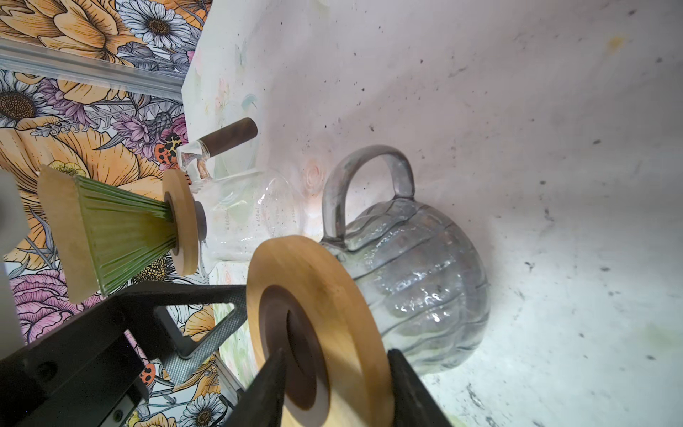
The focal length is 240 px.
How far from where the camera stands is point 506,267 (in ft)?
0.443

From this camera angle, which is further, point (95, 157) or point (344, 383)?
point (95, 157)

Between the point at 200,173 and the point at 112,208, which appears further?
the point at 200,173

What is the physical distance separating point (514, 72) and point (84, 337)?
0.252 meters

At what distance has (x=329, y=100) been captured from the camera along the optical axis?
225mm

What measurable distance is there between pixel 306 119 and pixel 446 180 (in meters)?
0.164

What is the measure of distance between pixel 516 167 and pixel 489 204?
0.86 inches

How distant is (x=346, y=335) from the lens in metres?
0.077

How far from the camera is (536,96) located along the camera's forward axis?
11.7 centimetres

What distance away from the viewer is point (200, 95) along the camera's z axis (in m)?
0.522

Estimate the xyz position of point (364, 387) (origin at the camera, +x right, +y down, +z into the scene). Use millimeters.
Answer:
(9, 46, 74)

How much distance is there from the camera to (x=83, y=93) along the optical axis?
0.571 metres

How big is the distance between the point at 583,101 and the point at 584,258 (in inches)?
2.60

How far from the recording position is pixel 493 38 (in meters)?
0.127

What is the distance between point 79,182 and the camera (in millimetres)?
176

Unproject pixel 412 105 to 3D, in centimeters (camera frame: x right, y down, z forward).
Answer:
(5.3, -7.8, 16.5)

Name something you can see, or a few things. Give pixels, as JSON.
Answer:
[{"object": "pitcher", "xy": [425, 281]}, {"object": "wooden ring", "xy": [333, 281]}]

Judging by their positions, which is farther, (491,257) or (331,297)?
(491,257)
